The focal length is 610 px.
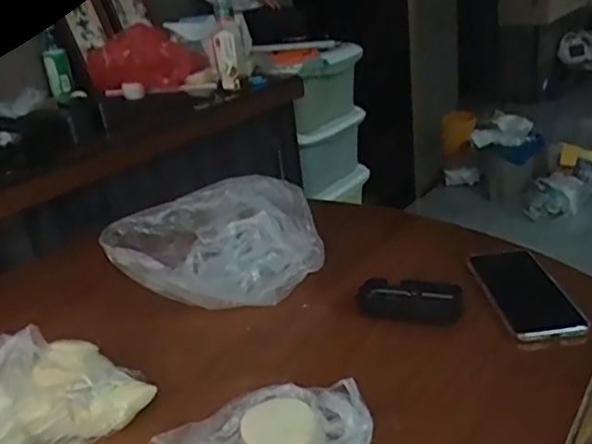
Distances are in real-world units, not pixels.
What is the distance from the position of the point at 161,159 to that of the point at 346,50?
26.08 inches

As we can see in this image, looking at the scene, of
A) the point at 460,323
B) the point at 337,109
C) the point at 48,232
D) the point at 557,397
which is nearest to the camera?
the point at 557,397

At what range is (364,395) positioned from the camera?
1.754 feet

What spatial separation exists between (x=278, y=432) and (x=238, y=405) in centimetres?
5.3

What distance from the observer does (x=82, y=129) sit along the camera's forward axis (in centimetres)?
109.8

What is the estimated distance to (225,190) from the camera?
73.2cm

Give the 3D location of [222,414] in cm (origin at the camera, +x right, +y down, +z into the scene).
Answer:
(-6.3, 16.4, 52.9)

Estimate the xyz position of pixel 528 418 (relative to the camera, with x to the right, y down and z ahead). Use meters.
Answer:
(0.223, 0.188, 0.586)

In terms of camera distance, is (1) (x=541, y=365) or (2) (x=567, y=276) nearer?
(1) (x=541, y=365)

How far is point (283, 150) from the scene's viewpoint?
1.541m

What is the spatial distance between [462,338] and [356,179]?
1200 millimetres

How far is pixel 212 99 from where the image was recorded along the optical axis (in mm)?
1352

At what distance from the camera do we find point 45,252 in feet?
3.330

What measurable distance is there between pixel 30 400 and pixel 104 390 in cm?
6.0

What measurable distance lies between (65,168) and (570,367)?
2.679ft

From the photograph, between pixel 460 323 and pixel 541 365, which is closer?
pixel 541 365

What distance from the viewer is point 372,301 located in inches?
27.29

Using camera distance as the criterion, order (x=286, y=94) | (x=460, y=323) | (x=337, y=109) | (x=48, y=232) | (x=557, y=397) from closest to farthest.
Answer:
(x=557, y=397)
(x=460, y=323)
(x=48, y=232)
(x=286, y=94)
(x=337, y=109)

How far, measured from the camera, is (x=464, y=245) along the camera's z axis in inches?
30.91

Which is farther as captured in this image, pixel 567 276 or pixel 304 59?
pixel 304 59

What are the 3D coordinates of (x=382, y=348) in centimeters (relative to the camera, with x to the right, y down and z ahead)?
(9.3, 13.7, 66.4)

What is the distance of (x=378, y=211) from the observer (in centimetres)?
85.6

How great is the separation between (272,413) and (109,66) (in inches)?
38.69
